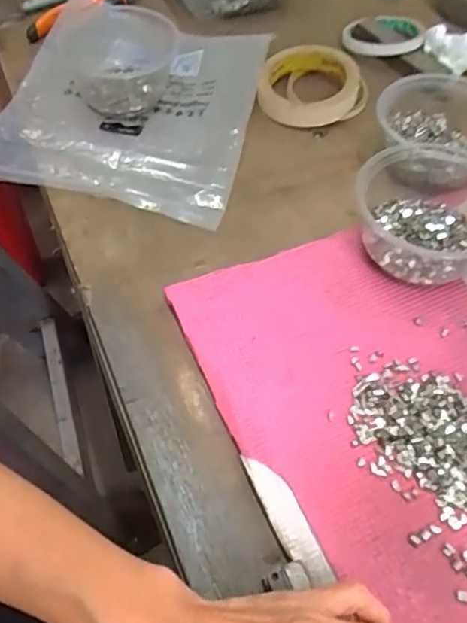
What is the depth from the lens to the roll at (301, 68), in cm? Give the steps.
Edge pixels: (256, 92), (367, 92)
True span across the view ≈ 11.2 cm
Span in pixels = 367 − 256 = 111 px
Focal length ≈ 580 px
Depth = focal length × true span / span in pixels = 580 × 11.2 / 111 = 58.5 cm
